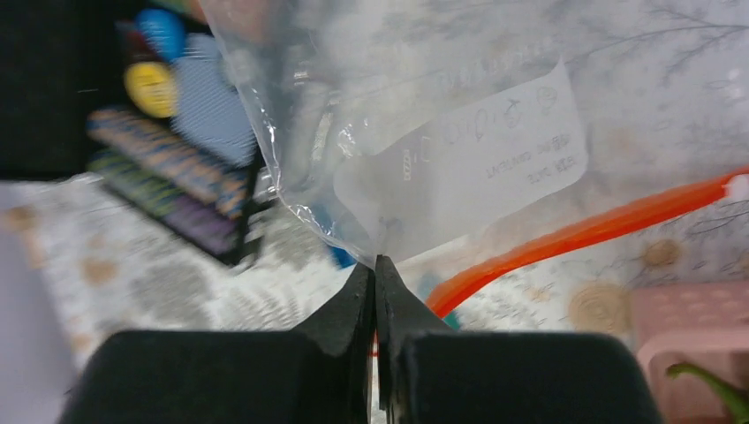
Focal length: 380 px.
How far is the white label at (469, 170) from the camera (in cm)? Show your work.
Actual size ≈ 8.7 cm
Opposite edges: (443, 114), (493, 221)
Size in pixels = √((493 − 443)² + (221 − 114)²) = 118 px
Distance = focal length × actual size / size in pixels = 380 × 8.7 / 118 = 28.0 cm
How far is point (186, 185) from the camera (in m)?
0.34
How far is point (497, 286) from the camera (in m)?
0.30
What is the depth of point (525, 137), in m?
0.26
